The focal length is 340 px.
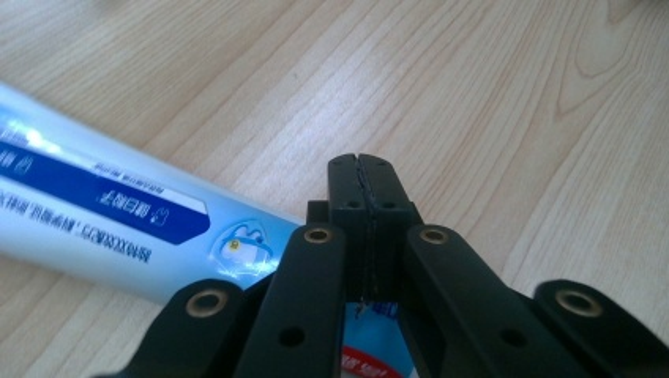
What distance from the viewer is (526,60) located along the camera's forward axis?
0.545 feet

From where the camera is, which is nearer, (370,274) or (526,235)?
(370,274)

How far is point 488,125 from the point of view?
15.2 centimetres

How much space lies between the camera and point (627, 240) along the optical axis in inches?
5.59

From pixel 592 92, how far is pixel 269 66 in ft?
0.506

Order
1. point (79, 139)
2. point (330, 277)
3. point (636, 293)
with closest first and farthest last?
1. point (330, 277)
2. point (79, 139)
3. point (636, 293)

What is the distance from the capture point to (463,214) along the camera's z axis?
138 mm

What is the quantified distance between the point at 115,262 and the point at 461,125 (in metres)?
0.140

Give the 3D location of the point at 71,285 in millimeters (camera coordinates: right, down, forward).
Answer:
(-90, 33, 116)

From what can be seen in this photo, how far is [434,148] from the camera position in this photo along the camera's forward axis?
14.6cm

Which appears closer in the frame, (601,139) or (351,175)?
(351,175)

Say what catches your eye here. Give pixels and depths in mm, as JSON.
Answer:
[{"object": "blue-and-white toothpaste tube", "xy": [119, 216], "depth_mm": 101}]

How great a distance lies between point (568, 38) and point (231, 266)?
195 millimetres

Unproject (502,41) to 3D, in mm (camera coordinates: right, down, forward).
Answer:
(83, -73, 168)

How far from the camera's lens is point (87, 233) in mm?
99

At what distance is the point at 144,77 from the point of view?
142 millimetres

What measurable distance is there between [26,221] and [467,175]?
0.501ft

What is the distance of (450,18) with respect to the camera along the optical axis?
17.0 cm
